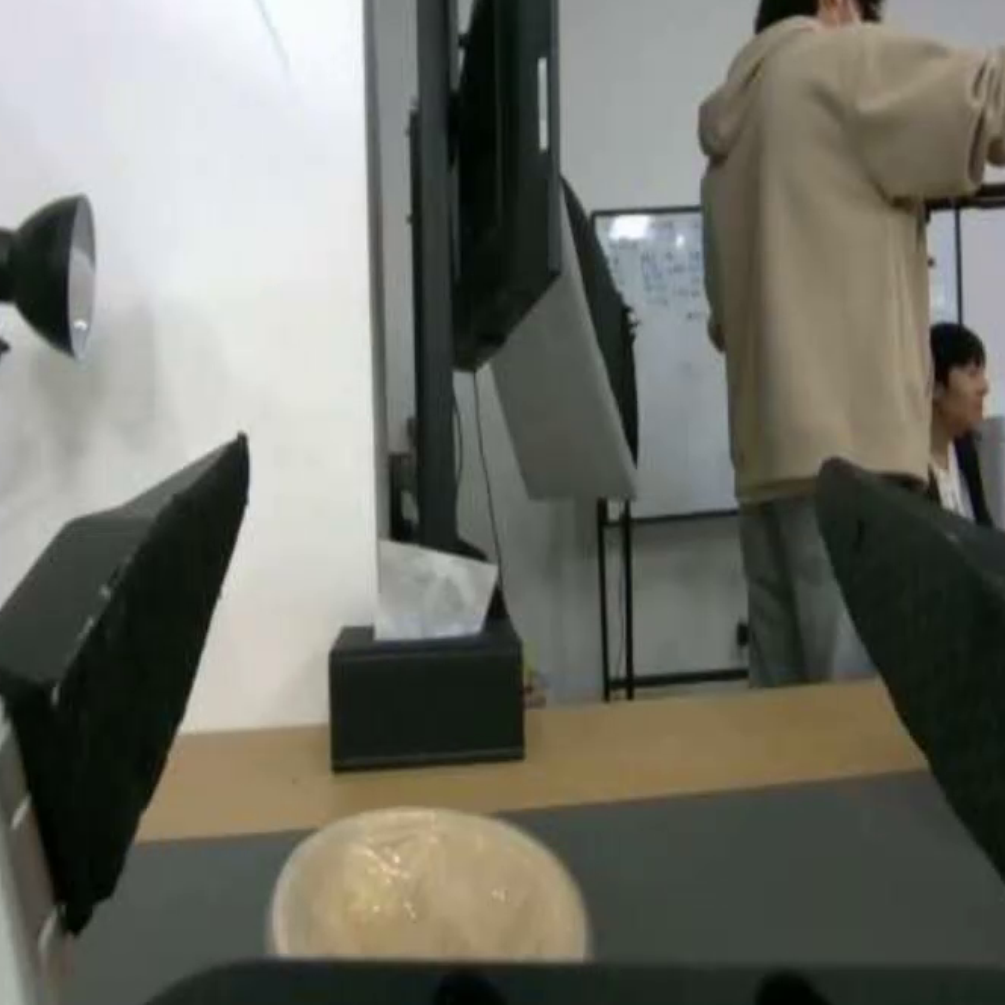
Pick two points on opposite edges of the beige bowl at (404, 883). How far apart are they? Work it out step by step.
Real size: about 15.8 cm
Endpoints: (278, 881), (578, 888)
Apparent size = sqrt((578 - 278)^2 + (888 - 881)^2) = 300 px
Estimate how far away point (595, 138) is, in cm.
320.4
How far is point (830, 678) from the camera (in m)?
1.33
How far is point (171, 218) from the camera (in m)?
0.89
